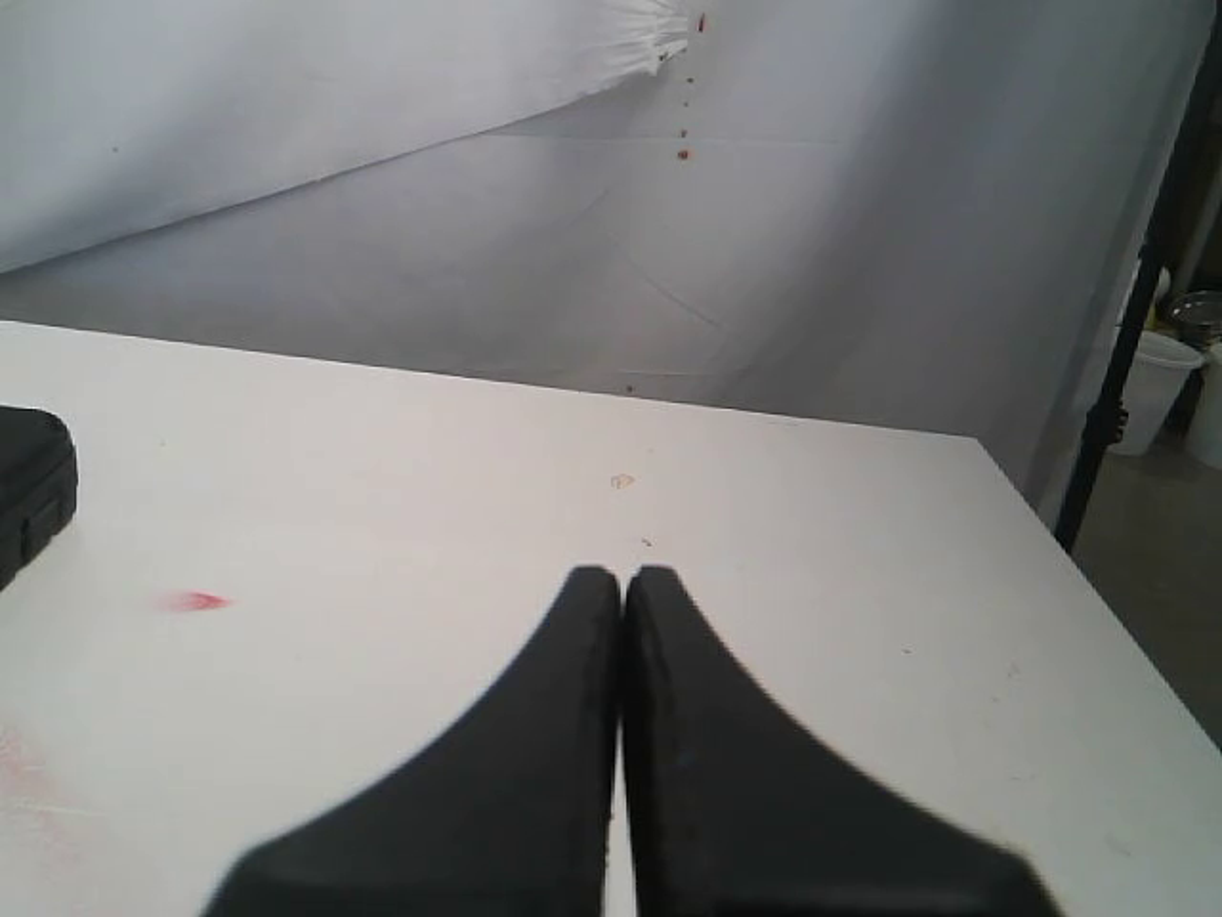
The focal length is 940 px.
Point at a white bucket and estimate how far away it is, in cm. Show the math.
Pixel: (1165, 362)
Edge pixels: (1139, 454), (1174, 341)
Apparent size = sqrt((1174 - 1139)^2 + (454 - 341)^2) = 118 px
Real size ≈ 31.7 cm
Depth = focal length * real size / apparent size = 940 * 31.7 / 118 = 252.5 cm
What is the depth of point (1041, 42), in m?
0.884
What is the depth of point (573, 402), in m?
0.703
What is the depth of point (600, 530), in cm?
55.0
